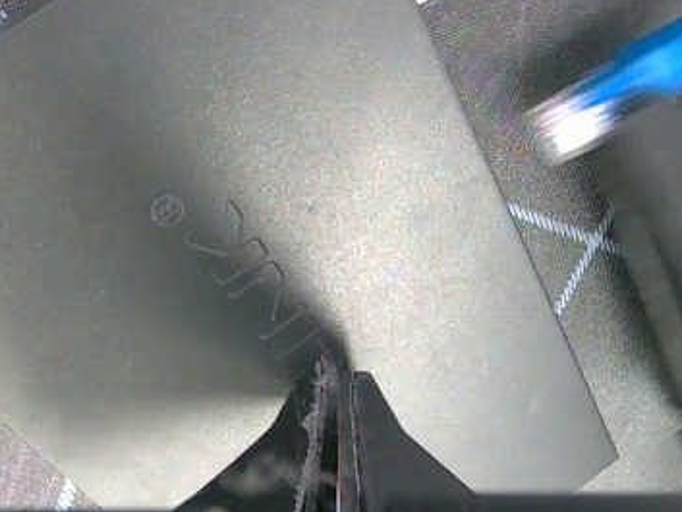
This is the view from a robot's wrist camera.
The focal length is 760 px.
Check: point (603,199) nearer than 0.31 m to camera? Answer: Yes
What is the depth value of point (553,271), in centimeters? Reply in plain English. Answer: From the lens, point (553,271) is about 19.3 cm away.
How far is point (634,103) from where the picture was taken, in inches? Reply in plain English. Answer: From the viewpoint of this photo, point (634,103) is 6.1 in away.
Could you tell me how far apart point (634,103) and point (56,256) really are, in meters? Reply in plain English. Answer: Taking depth into account, point (634,103) and point (56,256) are 0.114 m apart.
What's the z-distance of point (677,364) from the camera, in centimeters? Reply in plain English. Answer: From the lens, point (677,364) is about 18.0 cm away.
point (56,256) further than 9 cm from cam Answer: Yes
